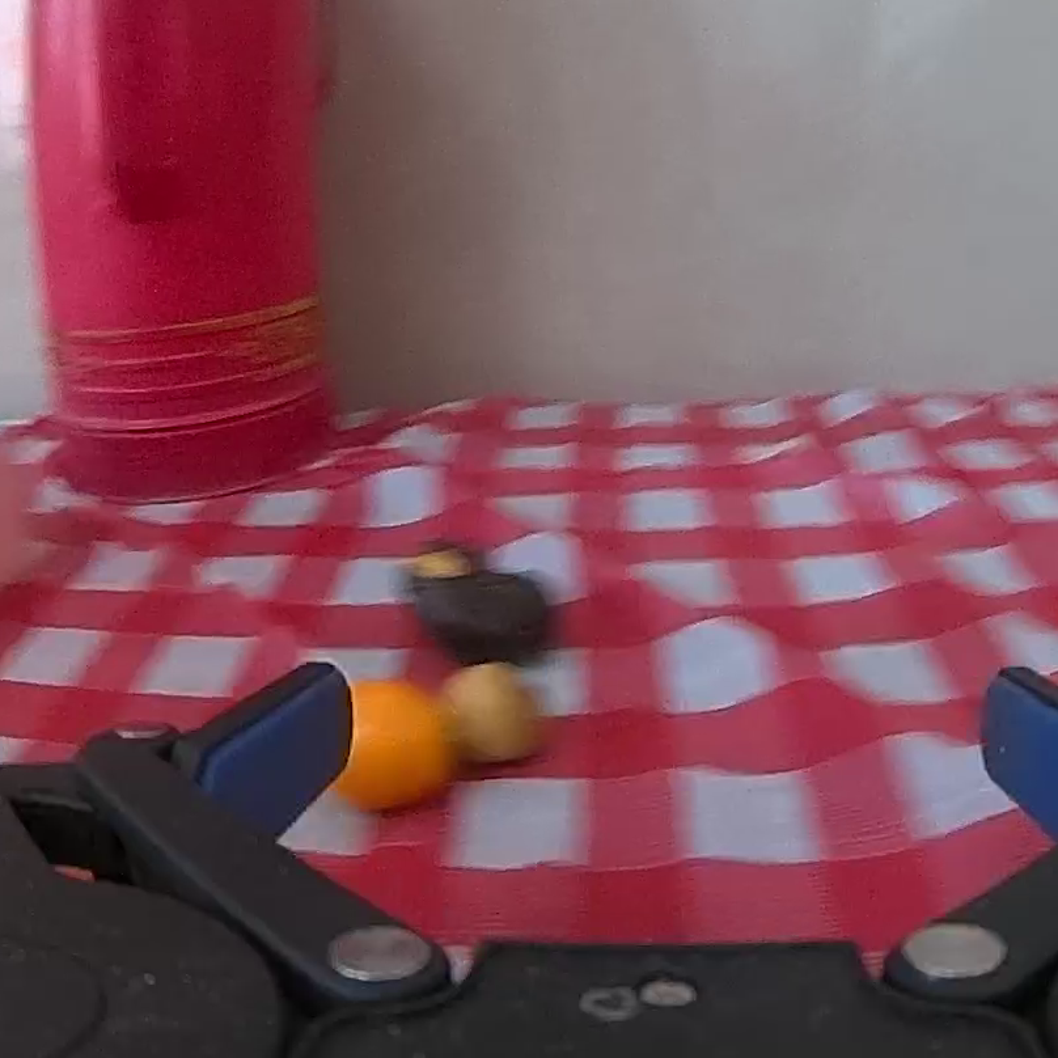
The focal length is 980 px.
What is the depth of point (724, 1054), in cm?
4.8
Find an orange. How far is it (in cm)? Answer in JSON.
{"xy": [400, 764], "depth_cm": 21.1}
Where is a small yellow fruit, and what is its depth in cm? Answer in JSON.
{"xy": [494, 722], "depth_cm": 23.2}
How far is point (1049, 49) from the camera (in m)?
0.516
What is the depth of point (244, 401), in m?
0.403
